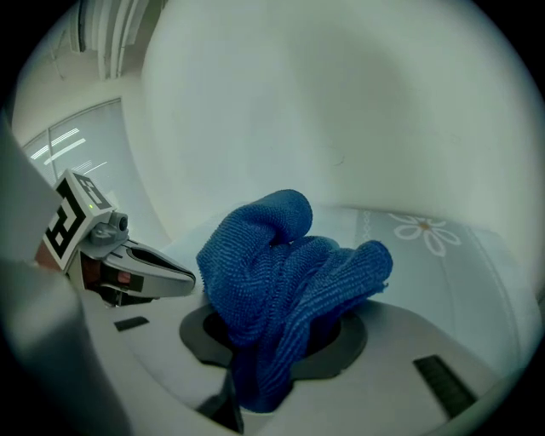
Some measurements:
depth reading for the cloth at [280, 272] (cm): 6.8
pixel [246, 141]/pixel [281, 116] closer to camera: pixel [281, 116]
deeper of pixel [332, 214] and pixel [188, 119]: pixel [188, 119]
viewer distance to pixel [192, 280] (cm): 13.3
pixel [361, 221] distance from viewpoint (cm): 23.8
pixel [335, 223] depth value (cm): 25.8
